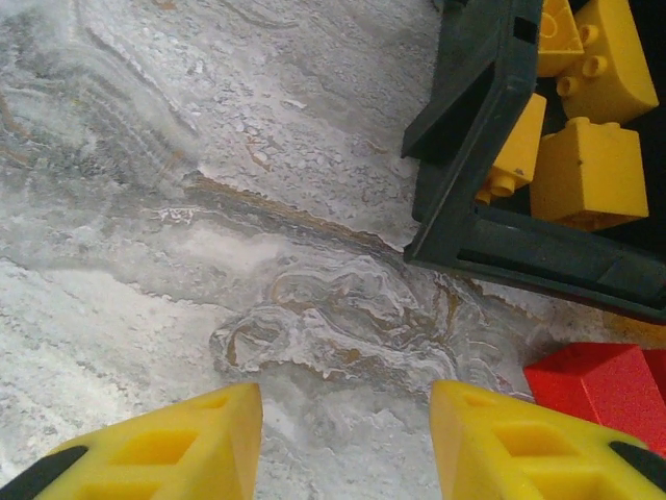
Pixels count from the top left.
Input: Could you estimate how far the spot at pixel column 388, row 149 is from the camera? Answer in cm. Use a full sentence.
Output: The scene depth at the spot at pixel column 388, row 149 is 18.2 centimeters.
Input: Which of the spot at pixel column 83, row 340 and the spot at pixel column 255, row 199 is the camera farther from? Use a full sentence.
Output: Of the spot at pixel column 83, row 340 and the spot at pixel column 255, row 199, the one with the larger depth is the spot at pixel column 255, row 199.
Input: How far from the spot at pixel column 83, row 340 is the spot at pixel column 308, row 302? Answer in cm. Use a full sentence.
Output: From the spot at pixel column 308, row 302 to the spot at pixel column 83, row 340 it is 7.9 centimeters.
Input: Distance of the spot at pixel column 28, row 70 from the lens? Answer in cm. Use a full sentence.
Output: The distance between the lens and the spot at pixel column 28, row 70 is 15.0 centimeters.
Input: what is distance of the spot at pixel column 308, row 302 to the camera
Answer in cm. Use a full sentence.
Output: The distance from the camera to the spot at pixel column 308, row 302 is 16.0 centimeters.
Input: Depth to the spot at pixel column 196, row 277, please. Answer in cm. Use a full sentence.
Output: The depth of the spot at pixel column 196, row 277 is 15.1 centimeters.
Input: What's the 3D distance the spot at pixel column 388, row 149 to the spot at pixel column 196, row 277? Answer in cm. Use a full sentence.
Output: The spot at pixel column 388, row 149 and the spot at pixel column 196, row 277 sit about 9.8 centimeters from each other.
Input: Less than 20 centimeters between the lens and the spot at pixel column 61, row 354? Return a boolean.
Output: True
